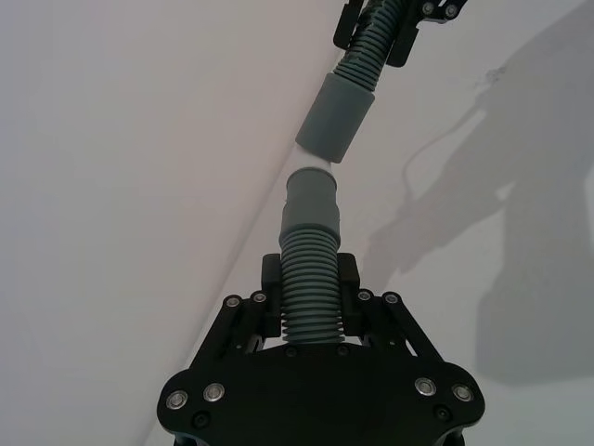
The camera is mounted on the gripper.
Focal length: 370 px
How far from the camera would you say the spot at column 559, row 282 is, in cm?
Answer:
21.5 cm
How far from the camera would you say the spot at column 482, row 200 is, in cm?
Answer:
28.8 cm
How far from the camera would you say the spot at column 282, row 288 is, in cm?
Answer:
15.8 cm
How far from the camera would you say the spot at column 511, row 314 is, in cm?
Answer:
22.6 cm
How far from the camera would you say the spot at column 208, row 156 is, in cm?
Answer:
59.9 cm
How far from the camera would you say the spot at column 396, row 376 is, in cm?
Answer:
11.1 cm
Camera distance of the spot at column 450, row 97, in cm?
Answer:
38.6 cm
